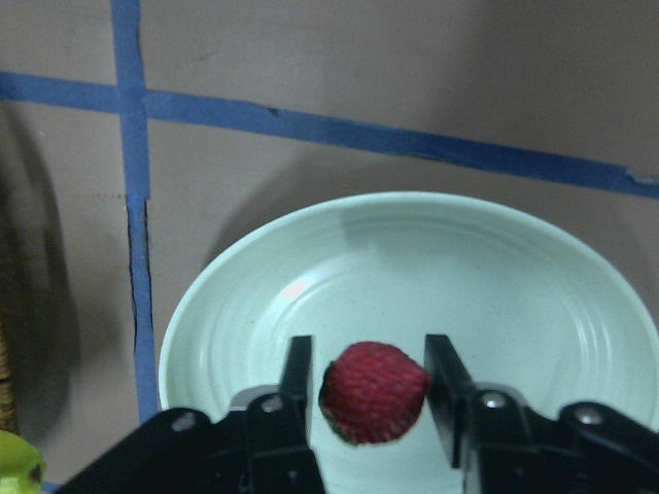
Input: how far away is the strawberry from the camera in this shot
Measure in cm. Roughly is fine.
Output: ~14 cm
